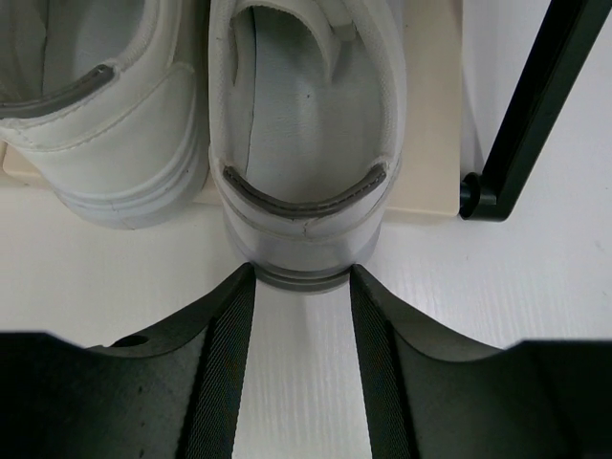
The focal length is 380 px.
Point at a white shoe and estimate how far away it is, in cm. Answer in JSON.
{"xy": [307, 74], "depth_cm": 17.2}
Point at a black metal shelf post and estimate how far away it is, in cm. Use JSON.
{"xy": [572, 24], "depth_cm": 14.9}
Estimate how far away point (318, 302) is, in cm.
20.6
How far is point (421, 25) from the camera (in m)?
0.204
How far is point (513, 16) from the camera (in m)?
0.238
